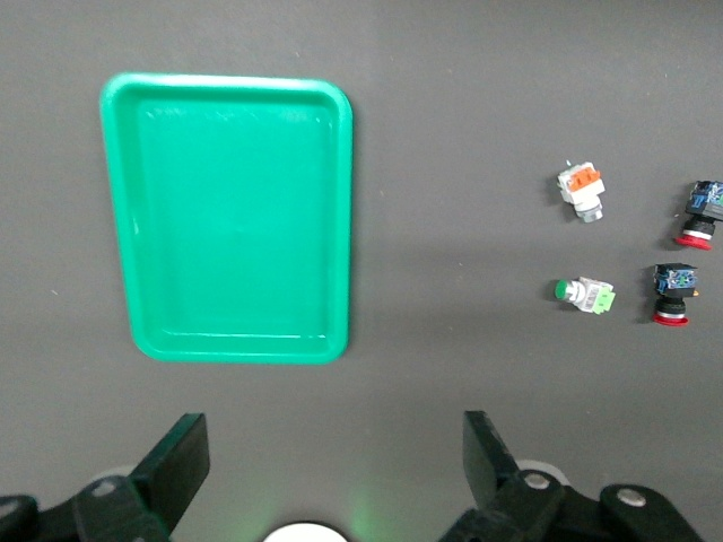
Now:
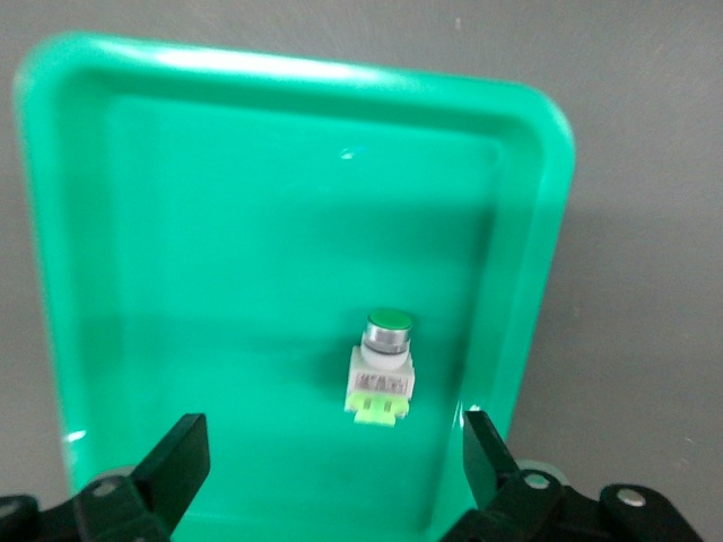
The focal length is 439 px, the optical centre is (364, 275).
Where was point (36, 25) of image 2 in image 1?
[102, 69]
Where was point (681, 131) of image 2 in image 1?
[412, 94]
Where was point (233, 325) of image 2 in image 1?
[206, 214]
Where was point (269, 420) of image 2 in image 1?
[230, 268]
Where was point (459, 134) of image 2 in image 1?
[305, 104]
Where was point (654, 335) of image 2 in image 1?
[426, 202]
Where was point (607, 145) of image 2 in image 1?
[378, 103]
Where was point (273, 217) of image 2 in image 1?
[221, 153]
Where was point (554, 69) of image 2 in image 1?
[345, 69]
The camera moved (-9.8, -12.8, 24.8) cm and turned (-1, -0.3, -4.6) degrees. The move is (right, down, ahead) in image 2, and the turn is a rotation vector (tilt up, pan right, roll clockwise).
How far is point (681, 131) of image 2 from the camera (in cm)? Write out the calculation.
Match in image 1: (412, 94)
Lens distortion: small
Without the rotation = (412, 94) rotated by (1, 0.3, 4.6) degrees = (429, 89)
Disparity in x = 429 - 681 = -252 px
Pixels from centre = 429 - 364 = 65 px
Depth = (focal length · move right - pixels from centre · move ahead) / disparity = (439 · (-9.8) - 65 · 24.8) / (-252) = (-4302.2 - 1612) / (-252) = -5914.2 / (-252) = 23.5 cm
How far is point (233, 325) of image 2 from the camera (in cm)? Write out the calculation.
Match in image 1: (206, 214)
Lens distortion: small
Without the rotation = (206, 214) rotated by (1, 0.3, 4.6) degrees = (214, 194)
Disparity in y = 194 - 325 = -131 px
Pixels from centre = 194 - 275 = -81 px
Depth = (focal length · move down - pixels from centre · move ahead) / disparity = (439 · (-12.8) - (-81) · 24.8) / (-131) = (-5619.2 - (-2008.8)) / (-131) = -3610.4 / (-131) = 27.6 cm
